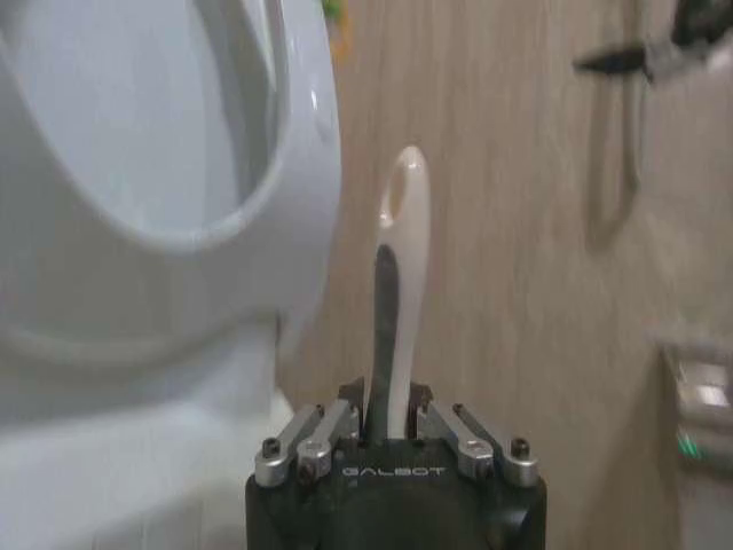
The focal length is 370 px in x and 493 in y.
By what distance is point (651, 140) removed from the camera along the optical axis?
0.529 metres

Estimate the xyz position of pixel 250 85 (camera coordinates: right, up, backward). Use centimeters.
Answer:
(-12.2, 15.3, -39.2)

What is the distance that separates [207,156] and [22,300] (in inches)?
7.87

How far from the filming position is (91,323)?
0.243 m

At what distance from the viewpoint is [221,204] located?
386mm

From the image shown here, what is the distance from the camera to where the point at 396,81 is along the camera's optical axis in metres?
0.749

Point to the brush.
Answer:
(397, 298)

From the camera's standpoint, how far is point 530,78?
622mm

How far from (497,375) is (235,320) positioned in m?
0.426

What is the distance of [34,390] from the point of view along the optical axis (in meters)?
0.233

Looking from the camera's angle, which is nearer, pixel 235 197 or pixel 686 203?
pixel 235 197

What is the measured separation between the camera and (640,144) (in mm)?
533

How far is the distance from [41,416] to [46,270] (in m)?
0.078

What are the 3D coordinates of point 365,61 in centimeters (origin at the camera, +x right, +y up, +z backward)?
(-0.1, 34.8, -79.0)

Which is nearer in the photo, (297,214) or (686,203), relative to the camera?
(297,214)

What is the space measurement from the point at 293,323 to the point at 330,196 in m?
0.108

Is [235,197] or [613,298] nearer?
[235,197]

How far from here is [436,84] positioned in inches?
27.77
